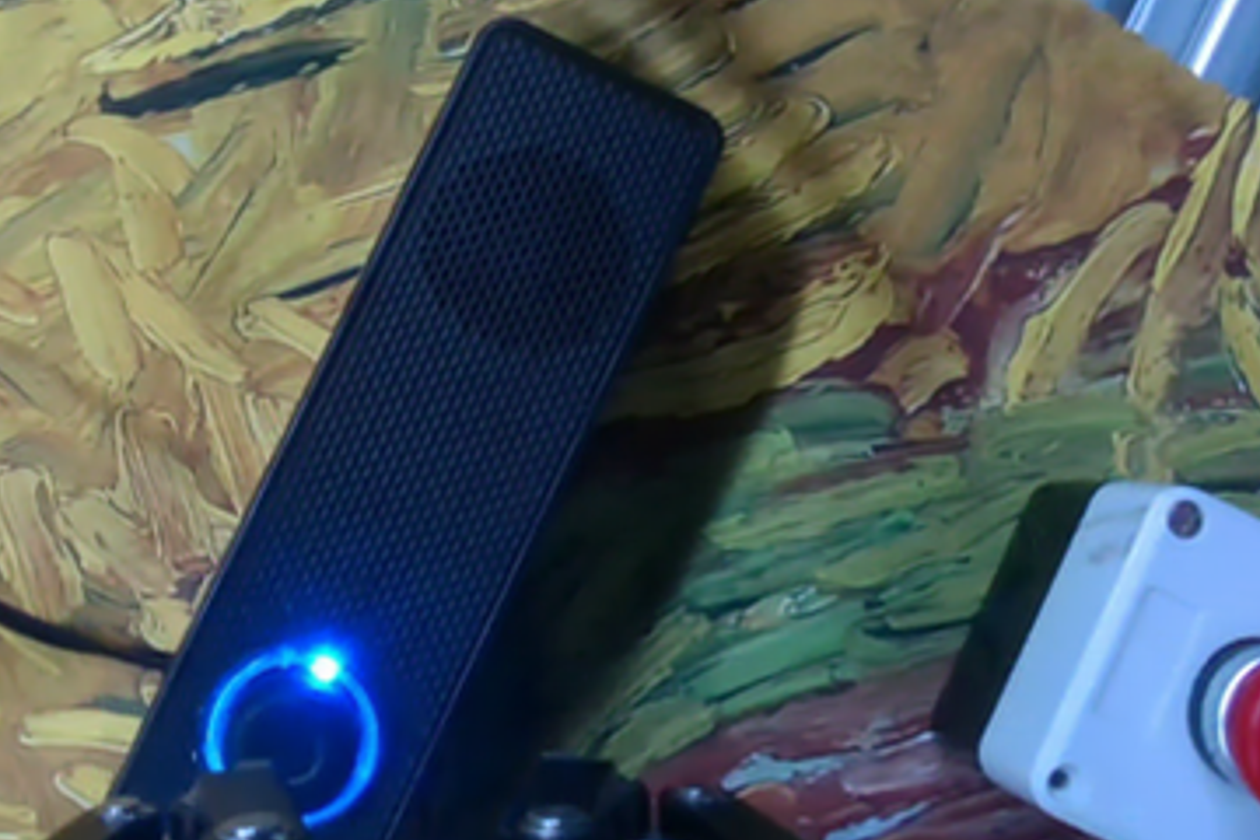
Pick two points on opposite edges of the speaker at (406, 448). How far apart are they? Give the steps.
Real size ≈ 5.7 cm
Edge pixels: (305, 399), (548, 517)
Size in the image = √((548 - 305)² + (517 - 399)²) = 270 px
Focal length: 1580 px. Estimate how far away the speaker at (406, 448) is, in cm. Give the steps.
Depth = focal length × real size / size in the image = 1580 × 5.7 / 270 = 33.4 cm
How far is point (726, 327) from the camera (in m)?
0.386
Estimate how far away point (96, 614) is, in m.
0.381
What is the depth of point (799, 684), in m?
0.380
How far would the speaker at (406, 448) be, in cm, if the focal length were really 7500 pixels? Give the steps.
Depth = focal length × real size / size in the image = 7500 × 5.7 / 270 = 158.3 cm
